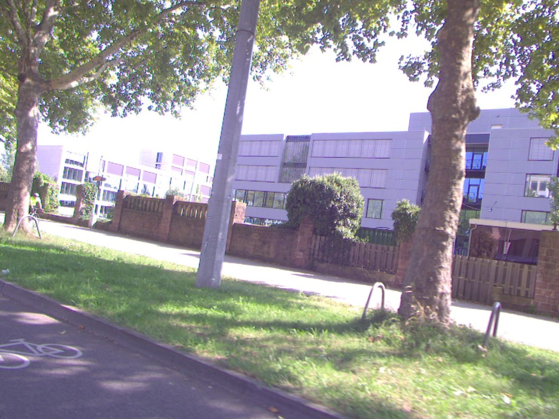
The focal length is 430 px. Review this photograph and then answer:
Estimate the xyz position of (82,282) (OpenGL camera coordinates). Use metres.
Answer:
(-3.27, -1.18, -7.69)

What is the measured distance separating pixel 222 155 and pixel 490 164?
4404cm

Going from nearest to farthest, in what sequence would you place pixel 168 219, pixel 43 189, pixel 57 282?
pixel 57 282, pixel 168 219, pixel 43 189

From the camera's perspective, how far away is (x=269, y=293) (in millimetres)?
9823

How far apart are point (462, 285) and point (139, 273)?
33.1 feet

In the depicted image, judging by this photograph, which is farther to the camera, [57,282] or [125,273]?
[125,273]

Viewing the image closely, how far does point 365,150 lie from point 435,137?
5117cm

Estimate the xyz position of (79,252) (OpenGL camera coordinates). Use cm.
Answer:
(-538, -115, -1249)

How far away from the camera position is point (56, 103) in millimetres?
24025

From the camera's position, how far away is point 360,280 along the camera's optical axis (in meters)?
16.4

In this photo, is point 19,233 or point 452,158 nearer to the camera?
point 452,158

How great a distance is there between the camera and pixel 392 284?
15.5m

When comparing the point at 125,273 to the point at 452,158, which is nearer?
the point at 452,158

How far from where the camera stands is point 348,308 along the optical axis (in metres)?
9.69

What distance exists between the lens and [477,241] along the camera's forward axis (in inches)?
591

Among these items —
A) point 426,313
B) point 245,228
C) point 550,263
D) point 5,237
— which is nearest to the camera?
point 426,313

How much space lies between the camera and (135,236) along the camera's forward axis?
1020 inches

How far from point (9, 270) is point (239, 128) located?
4966 millimetres

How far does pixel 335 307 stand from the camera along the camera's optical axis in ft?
31.5

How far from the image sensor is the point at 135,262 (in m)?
12.4

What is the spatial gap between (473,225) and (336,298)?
7.33 metres

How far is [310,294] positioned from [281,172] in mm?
54811

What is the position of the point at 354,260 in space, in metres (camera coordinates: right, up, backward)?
(2.97, -1.92, -16.78)
